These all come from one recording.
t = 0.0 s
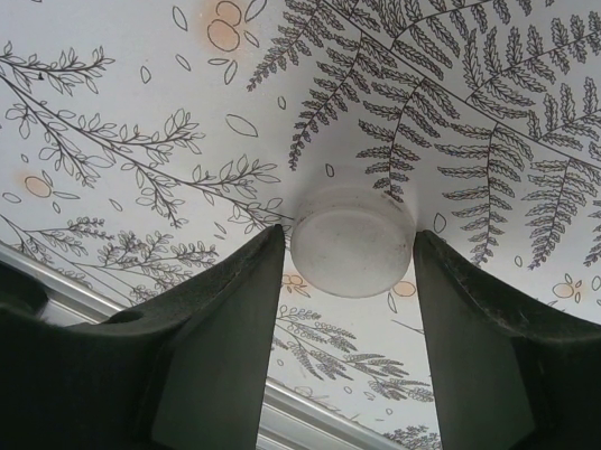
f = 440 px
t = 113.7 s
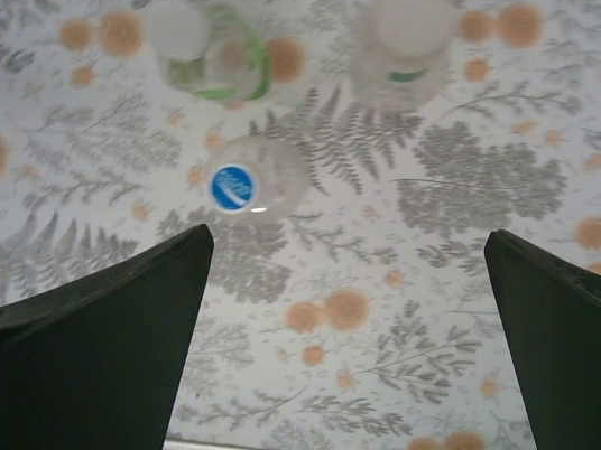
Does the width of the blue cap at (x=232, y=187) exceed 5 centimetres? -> no
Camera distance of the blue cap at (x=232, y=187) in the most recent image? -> I'd say 24.4 centimetres.
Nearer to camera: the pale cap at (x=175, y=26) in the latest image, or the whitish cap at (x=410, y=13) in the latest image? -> The whitish cap is closer to the camera.
